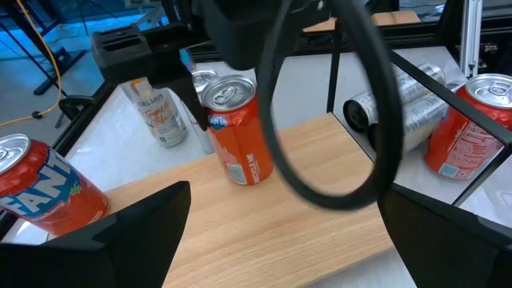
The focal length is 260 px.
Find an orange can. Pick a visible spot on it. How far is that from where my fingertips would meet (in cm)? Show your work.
Where the fingertips would meet: at (282, 191), depth ≈ 11.0 cm
Orange can: at (238, 130), depth ≈ 24.3 cm
Ahead = object depth − fingertip depth = 24.3 − 11.0 = 13.3 cm
Right of the fingertips ≈ -2.9 cm
Down from the fingertips ≈ -3.5 cm
Straight-line distance = √(ahead² + right² + down²) = √(13.3² + (-2.9)² + (-3.5)²) = 14.1 cm
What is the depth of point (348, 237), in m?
0.261
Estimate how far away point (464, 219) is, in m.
0.070
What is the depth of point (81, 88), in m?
2.437
